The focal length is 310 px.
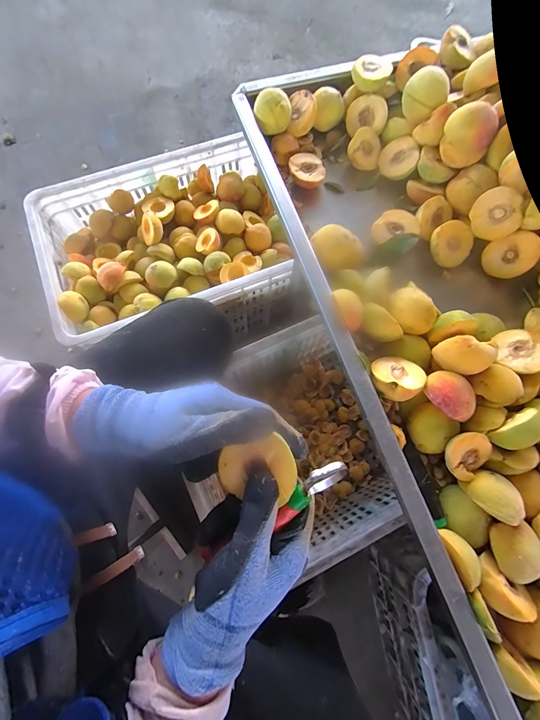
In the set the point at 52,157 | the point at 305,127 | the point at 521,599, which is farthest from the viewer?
the point at 52,157

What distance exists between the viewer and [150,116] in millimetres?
1122

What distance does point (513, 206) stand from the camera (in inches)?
16.24

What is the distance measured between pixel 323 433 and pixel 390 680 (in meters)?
0.525

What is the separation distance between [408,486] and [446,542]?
0.072 metres

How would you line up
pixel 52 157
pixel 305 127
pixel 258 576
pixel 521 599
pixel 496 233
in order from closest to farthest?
pixel 258 576 < pixel 521 599 < pixel 496 233 < pixel 305 127 < pixel 52 157

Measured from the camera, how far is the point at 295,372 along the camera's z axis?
81.0cm

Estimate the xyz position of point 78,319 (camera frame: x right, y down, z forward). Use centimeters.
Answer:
(-37.4, -7.9, 60.8)

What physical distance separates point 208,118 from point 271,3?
2.200ft

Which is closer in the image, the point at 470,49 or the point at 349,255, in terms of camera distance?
the point at 349,255

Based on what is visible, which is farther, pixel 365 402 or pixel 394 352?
pixel 394 352

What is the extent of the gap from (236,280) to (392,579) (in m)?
0.644

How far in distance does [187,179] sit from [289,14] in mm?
1149

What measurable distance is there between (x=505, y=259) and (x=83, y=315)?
2.376 ft

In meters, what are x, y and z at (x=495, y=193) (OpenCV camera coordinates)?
(0.299, -0.221, 0.412)

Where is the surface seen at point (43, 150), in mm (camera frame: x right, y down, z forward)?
(-780, -721, 1072)

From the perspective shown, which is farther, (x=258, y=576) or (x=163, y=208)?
(x=163, y=208)

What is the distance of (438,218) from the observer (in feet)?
1.498

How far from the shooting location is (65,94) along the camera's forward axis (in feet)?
4.016

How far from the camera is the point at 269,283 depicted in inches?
25.50

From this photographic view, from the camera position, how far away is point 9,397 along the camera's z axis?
0.238 meters

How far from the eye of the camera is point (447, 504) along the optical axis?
349mm

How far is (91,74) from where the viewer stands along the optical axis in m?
1.241
